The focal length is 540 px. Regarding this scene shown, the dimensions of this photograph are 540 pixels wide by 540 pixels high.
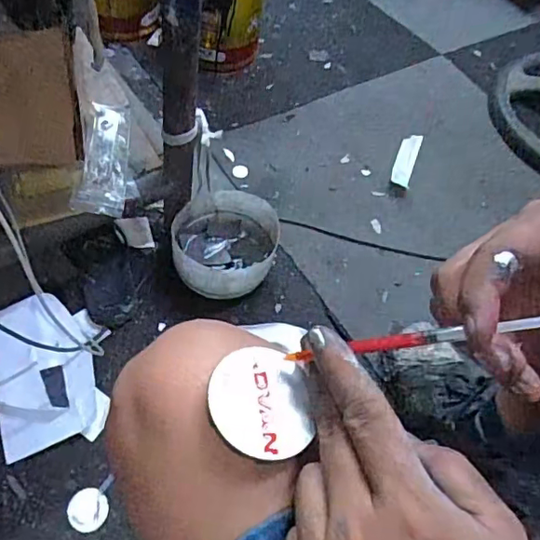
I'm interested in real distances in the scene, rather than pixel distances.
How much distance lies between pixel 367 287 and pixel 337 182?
219 millimetres

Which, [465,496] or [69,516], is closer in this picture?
[465,496]

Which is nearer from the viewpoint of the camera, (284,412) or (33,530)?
(284,412)

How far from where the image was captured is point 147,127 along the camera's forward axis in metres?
0.801

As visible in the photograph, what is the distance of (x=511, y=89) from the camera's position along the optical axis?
1.158 metres

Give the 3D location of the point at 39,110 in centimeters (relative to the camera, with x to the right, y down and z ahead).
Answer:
(-27.3, -18.9, 60.6)

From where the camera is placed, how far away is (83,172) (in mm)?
705

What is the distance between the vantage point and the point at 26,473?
646 mm

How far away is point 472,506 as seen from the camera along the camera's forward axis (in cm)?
25.4

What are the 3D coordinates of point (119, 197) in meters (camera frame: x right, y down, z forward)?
(-0.204, -0.098, 0.705)

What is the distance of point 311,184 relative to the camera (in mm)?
983

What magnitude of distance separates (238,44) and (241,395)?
94.5cm

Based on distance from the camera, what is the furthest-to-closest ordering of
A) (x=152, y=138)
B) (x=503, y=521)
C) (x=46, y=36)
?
(x=152, y=138) > (x=46, y=36) > (x=503, y=521)

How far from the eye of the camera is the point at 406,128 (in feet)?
3.512

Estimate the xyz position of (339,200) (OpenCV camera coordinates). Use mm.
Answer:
(116, -124, 971)

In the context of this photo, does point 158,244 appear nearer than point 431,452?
No

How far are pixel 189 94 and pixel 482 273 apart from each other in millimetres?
488

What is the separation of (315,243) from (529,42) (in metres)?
0.888

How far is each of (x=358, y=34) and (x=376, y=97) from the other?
0.656 ft

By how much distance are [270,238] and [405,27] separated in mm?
727

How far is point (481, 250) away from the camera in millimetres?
263

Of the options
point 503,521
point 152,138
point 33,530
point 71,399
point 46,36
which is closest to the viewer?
point 503,521

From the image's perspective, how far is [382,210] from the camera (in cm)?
97.2
